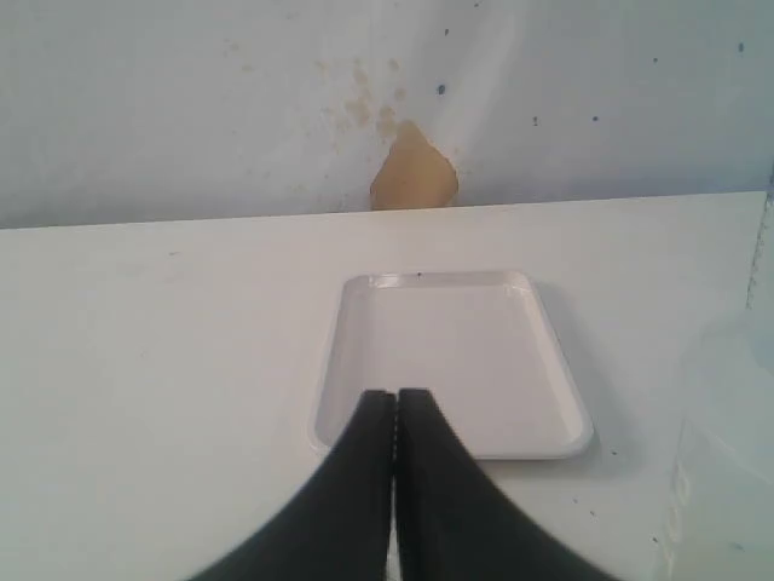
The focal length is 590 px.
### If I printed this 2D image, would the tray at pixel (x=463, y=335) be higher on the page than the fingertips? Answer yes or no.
Yes.

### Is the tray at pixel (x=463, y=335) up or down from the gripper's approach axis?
Down.

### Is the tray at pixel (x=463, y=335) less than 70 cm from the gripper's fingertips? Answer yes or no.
Yes.

